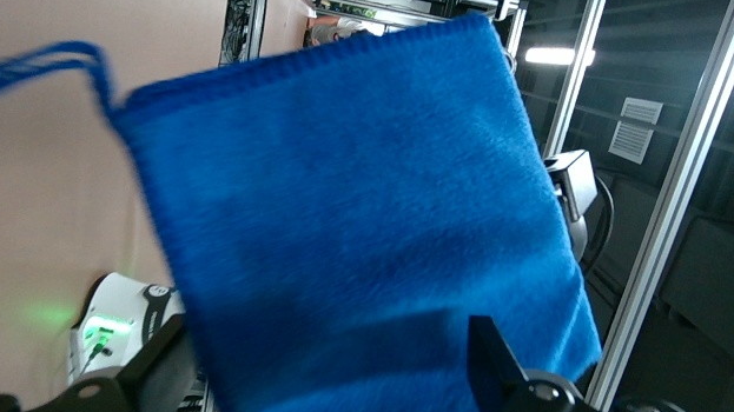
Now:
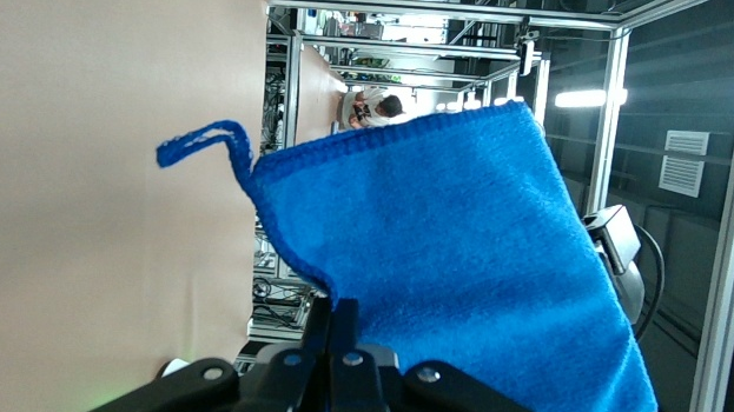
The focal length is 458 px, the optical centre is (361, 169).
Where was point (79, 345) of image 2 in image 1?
[0, 250]
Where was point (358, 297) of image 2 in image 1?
moved
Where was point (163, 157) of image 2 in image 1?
moved
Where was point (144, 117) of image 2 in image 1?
[83, 10]
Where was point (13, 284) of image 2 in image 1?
out of view
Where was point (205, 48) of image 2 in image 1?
out of view
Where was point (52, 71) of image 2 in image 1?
out of view
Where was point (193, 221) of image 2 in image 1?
hidden
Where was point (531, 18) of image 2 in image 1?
out of view
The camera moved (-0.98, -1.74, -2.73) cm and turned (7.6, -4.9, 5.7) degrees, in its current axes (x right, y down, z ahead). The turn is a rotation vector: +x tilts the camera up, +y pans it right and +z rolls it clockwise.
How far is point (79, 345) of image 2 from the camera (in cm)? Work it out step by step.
Same point in image 1: (0, 250)
Lens distortion: small
With the camera's turn undone = (0, 250) rotated by (-7.6, 4.9, -5.7) degrees = (60, 341)
Shift in x = 60 - 79 = -19 px
Pixels from centre = 60 - 361 = -301 px
Depth = (focal length × move right - pixels from centre × move ahead) / shift = (458 × (-0.98) - (-301) × (-2.73)) / (-19) = (-448.84 - 821.73) / (-19) = -1270.57 / (-19) = 66.9 cm
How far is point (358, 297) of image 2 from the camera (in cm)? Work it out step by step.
Same point in image 1: it moved, so can't triangulate
Depth ≈ 16.9 cm
